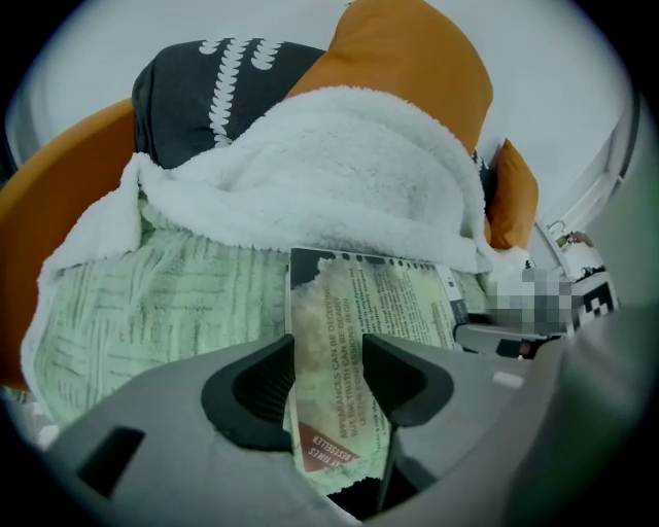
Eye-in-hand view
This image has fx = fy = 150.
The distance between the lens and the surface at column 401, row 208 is 16 centimetres.
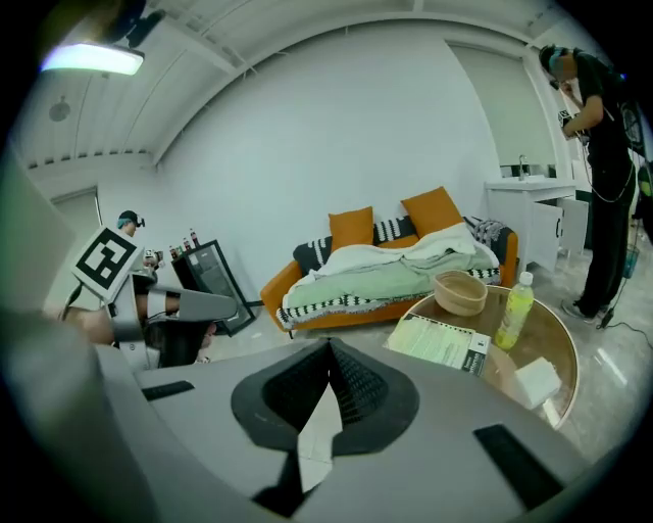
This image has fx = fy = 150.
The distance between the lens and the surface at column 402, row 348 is 35 centimetres.
